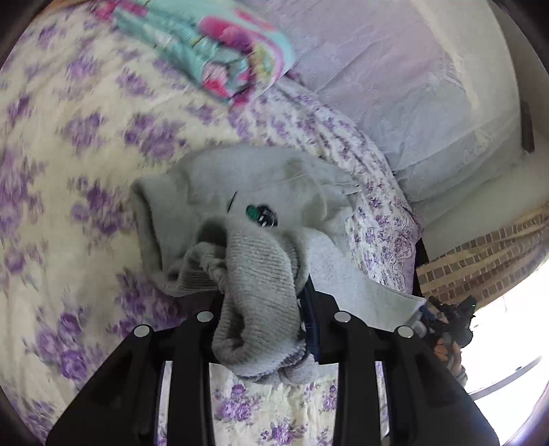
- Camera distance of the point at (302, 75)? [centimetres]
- 58.2 centimetres.
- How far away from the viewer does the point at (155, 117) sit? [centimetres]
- Depth: 18.1 centimetres.
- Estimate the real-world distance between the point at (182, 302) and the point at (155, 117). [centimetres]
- 18.8 centimetres or so.
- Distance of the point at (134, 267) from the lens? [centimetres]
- Somewhere near 12.3 centimetres.
